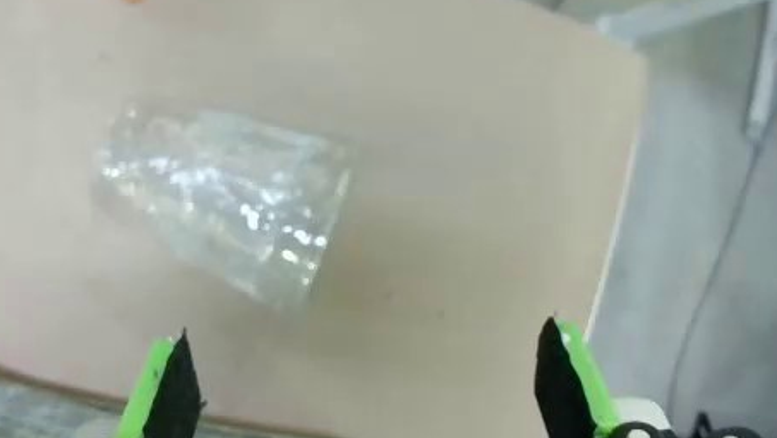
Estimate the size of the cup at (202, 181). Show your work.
Physical size ≈ 12.7 cm
Endpoints: (104, 142), (332, 233)
Size in pixels = √((332 - 104)² + (233 - 142)²) = 245 px
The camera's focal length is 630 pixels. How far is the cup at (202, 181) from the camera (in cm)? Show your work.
Depth = focal length · physical size / size in pixels = 630 · 12.7 / 245 = 32.7 cm
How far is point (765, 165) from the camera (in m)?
1.45
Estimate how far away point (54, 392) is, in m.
0.30
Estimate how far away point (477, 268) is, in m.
0.34
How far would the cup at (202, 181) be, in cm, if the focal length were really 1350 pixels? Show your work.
Depth = focal length · physical size / size in pixels = 1350 · 12.7 / 245 = 70.0 cm
